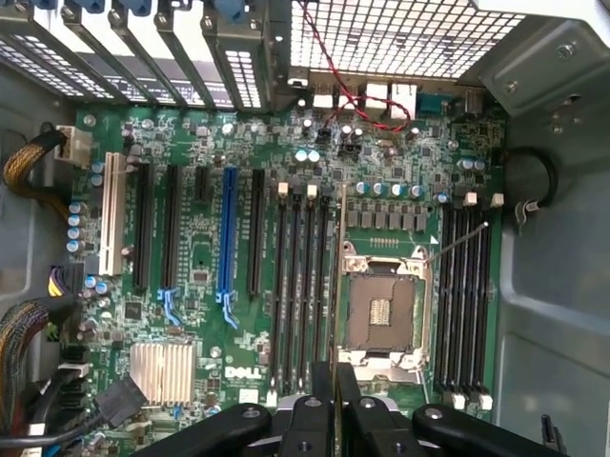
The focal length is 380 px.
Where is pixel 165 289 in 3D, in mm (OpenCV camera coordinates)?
(-99, 41, 267)

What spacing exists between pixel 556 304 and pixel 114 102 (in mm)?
328

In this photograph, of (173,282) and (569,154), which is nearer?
(569,154)

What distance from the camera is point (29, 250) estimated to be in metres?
0.24

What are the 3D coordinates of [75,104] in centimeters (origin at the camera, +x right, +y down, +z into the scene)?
(-16.7, -9.4, 27.1)

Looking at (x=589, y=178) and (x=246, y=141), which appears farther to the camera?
(x=246, y=141)

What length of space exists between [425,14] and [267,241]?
17.3 centimetres

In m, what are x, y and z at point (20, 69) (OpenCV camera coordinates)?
(-0.166, -0.095, 0.217)

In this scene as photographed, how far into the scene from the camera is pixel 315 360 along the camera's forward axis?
0.28 meters

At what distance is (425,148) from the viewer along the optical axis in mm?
285

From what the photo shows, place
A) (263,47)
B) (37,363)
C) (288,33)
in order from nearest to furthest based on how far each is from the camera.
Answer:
(263,47)
(288,33)
(37,363)

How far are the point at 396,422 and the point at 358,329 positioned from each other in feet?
0.60

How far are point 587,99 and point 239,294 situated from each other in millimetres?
244

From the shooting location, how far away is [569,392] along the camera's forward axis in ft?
0.70

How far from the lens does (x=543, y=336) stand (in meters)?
0.24

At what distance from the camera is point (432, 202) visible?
286mm

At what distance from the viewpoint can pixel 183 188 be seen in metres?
0.28

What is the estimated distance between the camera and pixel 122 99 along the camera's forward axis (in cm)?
26.4

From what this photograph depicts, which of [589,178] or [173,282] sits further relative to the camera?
[173,282]

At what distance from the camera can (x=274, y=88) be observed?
0.856 feet

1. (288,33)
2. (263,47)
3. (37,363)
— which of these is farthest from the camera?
(37,363)

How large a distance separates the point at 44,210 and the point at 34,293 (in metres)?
0.06

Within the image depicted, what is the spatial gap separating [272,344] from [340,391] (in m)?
0.16
